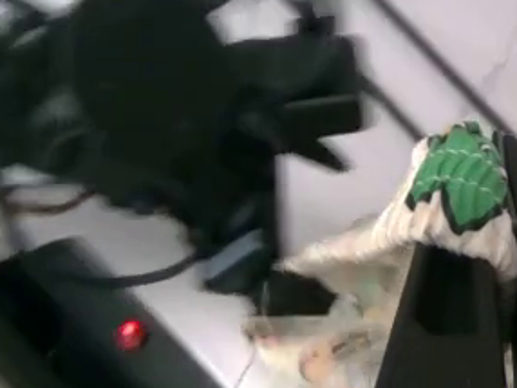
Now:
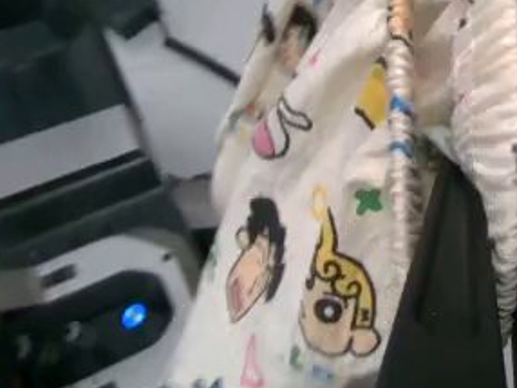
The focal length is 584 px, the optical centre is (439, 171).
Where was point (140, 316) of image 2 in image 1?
out of view
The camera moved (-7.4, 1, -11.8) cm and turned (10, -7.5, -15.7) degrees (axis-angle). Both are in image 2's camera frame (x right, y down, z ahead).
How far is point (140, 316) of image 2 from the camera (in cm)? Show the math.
In image 1: out of view, so can't triangulate
Depth: about 48.2 cm
